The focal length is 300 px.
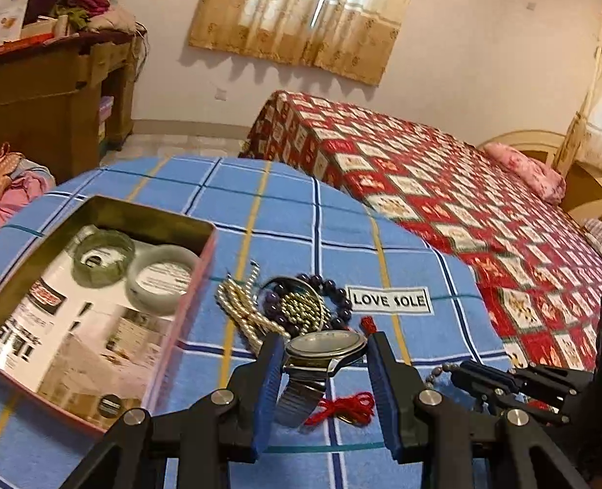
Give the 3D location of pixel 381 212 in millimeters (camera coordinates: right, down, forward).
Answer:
(144, -60, 528)

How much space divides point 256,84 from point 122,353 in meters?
2.25

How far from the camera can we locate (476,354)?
0.839 ft

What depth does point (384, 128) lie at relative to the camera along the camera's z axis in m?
1.20

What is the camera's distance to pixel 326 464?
15.7 cm

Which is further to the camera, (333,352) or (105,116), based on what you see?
(105,116)

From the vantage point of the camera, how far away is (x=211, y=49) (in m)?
1.73

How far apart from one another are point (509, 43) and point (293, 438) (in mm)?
3087

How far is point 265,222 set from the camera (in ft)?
1.18

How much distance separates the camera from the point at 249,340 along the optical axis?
0.22 metres

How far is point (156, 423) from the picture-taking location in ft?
0.22

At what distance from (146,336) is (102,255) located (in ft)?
0.35

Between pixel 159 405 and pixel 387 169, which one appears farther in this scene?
pixel 387 169

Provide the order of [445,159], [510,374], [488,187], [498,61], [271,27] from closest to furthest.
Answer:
[510,374] < [488,187] < [445,159] < [271,27] < [498,61]

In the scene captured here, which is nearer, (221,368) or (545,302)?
(221,368)

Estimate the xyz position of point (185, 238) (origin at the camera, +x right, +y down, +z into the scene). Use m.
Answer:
(-0.111, -0.006, 0.274)

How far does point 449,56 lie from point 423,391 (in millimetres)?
2876

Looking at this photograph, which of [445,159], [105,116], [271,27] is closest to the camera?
[445,159]

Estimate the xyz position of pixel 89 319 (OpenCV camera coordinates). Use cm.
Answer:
(-17.4, 5.7, 19.5)

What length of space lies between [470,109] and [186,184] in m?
2.81

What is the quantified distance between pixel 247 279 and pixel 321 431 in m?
0.16

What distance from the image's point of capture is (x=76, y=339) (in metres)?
0.18

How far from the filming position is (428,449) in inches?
2.24
